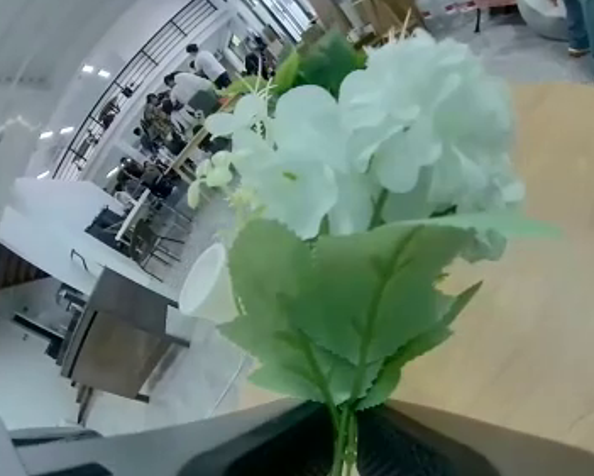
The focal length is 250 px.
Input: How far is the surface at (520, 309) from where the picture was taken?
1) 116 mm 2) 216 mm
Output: 2
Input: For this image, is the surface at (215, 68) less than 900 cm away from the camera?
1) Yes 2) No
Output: 1
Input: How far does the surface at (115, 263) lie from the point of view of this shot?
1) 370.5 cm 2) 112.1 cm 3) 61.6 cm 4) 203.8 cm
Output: 1
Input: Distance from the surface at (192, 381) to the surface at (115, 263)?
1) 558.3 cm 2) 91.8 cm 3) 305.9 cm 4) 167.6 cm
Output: 3
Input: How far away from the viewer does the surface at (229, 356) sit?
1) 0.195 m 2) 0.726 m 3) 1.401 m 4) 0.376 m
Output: 3
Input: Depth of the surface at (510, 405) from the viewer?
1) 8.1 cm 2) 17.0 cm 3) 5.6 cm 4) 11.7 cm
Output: 2
